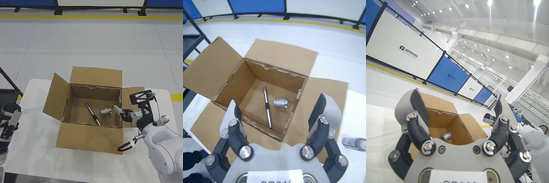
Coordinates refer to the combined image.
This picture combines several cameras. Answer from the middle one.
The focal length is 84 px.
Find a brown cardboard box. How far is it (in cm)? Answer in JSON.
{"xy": [283, 55], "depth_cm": 35.8}
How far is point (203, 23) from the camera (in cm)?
216.9
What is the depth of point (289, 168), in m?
0.06
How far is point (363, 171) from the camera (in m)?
0.29
